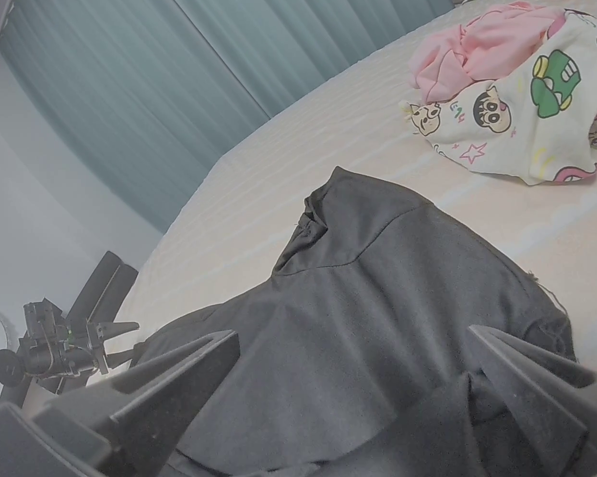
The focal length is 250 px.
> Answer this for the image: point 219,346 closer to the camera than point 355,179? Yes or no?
Yes
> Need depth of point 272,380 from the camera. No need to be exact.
20 cm
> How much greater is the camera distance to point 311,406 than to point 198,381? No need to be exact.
9 cm
